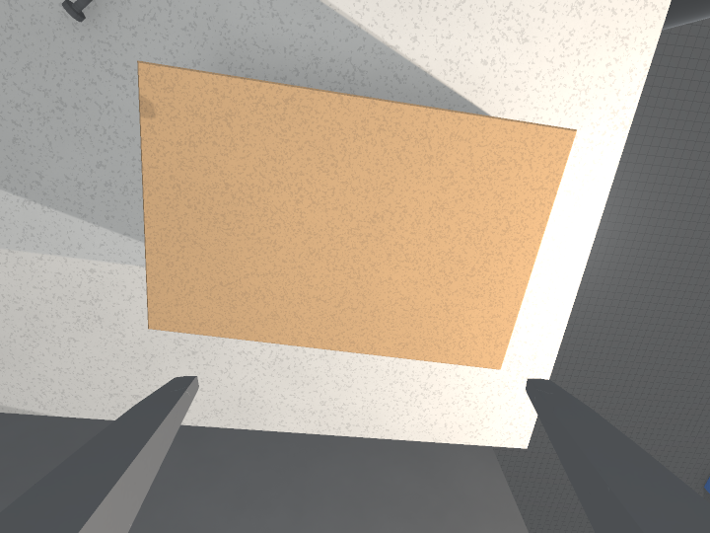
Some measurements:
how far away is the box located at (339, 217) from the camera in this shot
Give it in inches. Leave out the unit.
7.8
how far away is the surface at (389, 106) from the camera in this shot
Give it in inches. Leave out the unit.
7.1
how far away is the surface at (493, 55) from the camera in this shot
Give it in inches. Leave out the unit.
10.2
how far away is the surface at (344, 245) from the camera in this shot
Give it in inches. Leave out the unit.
8.0
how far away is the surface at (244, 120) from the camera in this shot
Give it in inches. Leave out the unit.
7.1
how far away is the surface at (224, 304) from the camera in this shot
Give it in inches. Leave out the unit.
8.4
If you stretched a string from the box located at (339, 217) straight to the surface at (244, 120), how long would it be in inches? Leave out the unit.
2.4
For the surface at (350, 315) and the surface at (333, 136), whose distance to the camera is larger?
surface at (350, 315)
